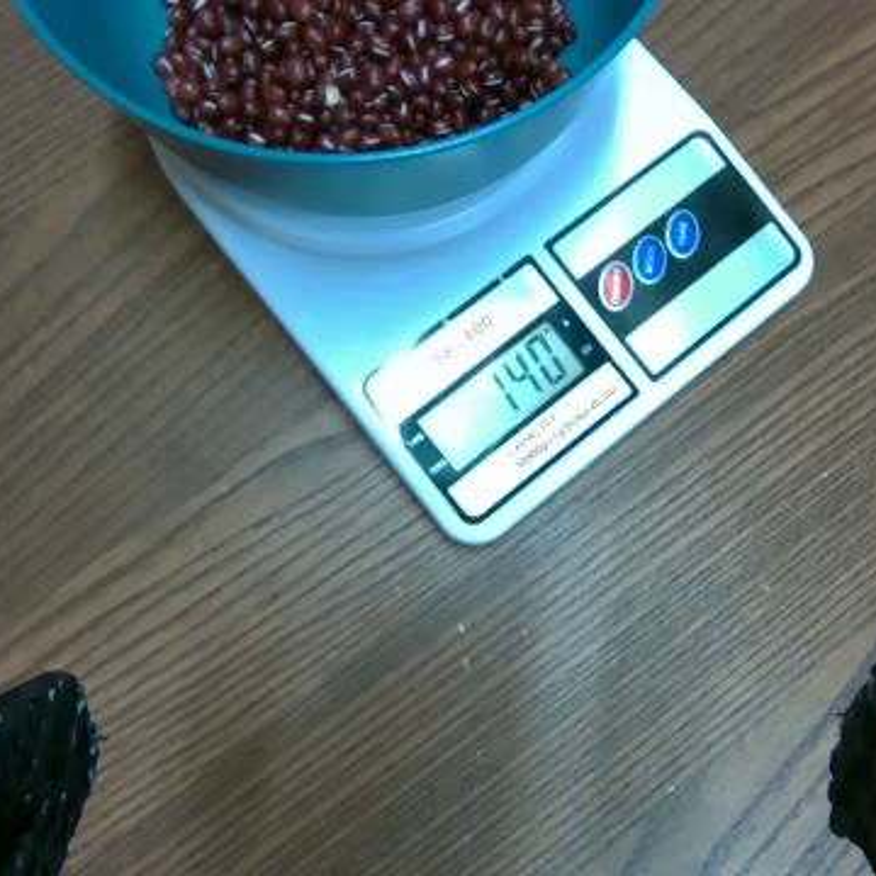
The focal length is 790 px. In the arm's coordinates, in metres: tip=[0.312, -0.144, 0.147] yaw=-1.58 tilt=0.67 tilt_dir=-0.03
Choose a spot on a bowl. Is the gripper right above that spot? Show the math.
Bowl: pixel (356, 178)
Where the gripper would land: (469, 655)
Offset right in the image ≈ -0.027 m
Offset up in the image ≈ 0.109 m
Image right, in the arm's axes = (cos(yaw), sin(yaw)) = (cos(-1.58), sin(-1.58)) = (-0.009, -1.000)
Image up, in the arm's axes = (-sin(yaw), cos(yaw)) = (1.000, -0.009)
Move = offset right × image right + offset up × image up = -0.027 × (-0.009, -1.000) + 0.109 × (1.000, -0.009) = (0.109, 0.026) m
Target = tip + move = (0.312, -0.144) + (0.109, 0.026) = (0.421, -0.118) m
Distance to move = √(0.109² + 0.026²) = 0.112 m
Lined up (within 0.02 m)? 0.112 ≥ 0.02, so no
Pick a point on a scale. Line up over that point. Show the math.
Scale: pixel (709, 268)
Where the gripper would land: (469, 655)
Offset right in the image ≈ 0.076 m
Offset up in the image ≈ 0.122 m
Image right, in the arm's axes = (cos(yaw), sin(yaw)) = (cos(-1.58), sin(-1.58)) = (-0.009, -1.000)
Image up, in the arm's axes = (-sin(yaw), cos(yaw)) = (1.000, -0.009)
Move = offset right × image right + offset up × image up = 0.076 × (-0.009, -1.000) + 0.122 × (1.000, -0.009) = (0.121, -0.077) m
Target = tip + move = (0.312, -0.144) + (0.121, -0.077) = (0.433, -0.221) m
Distance to move = √(0.121² + (-0.077)²) = 0.143 m
Already lined up (within 0.02 m)? 0.143 ≥ 0.02, so no
